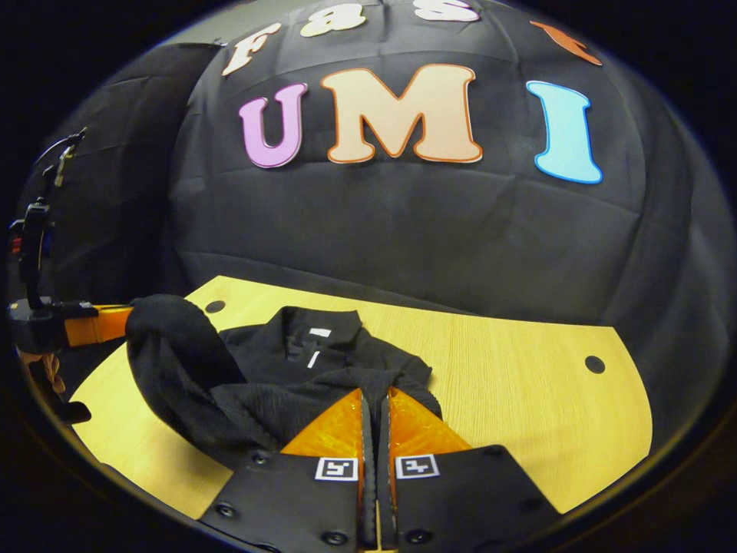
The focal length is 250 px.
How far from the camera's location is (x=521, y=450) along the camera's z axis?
18.3cm

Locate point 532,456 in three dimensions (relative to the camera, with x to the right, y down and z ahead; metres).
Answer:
(0.194, 0.230, 0.169)

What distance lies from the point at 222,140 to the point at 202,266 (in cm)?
57.3

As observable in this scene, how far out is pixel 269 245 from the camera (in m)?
0.72

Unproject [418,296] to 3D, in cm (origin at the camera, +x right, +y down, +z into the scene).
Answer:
(12.0, 5.3, 59.9)

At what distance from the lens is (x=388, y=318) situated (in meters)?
0.46

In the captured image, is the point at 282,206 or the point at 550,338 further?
the point at 282,206

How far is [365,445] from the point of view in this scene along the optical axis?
77 millimetres

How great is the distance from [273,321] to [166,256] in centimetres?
80.0

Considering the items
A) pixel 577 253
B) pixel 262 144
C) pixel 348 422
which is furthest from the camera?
pixel 262 144

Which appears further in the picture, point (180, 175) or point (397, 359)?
point (180, 175)

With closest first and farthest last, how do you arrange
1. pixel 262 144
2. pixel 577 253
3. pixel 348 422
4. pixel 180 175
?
pixel 348 422
pixel 577 253
pixel 262 144
pixel 180 175

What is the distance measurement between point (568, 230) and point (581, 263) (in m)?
0.09

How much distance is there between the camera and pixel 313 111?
20.08 inches

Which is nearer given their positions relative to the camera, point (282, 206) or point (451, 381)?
point (451, 381)

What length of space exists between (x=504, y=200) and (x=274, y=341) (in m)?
0.52

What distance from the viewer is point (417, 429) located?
8.8 centimetres

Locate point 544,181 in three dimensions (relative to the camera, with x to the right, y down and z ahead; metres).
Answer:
(0.352, -0.229, 0.387)

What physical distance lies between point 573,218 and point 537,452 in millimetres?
486

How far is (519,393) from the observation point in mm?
269

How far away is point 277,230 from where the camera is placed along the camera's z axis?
0.69m

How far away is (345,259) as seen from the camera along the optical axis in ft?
2.10

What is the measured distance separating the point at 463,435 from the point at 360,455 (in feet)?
0.76
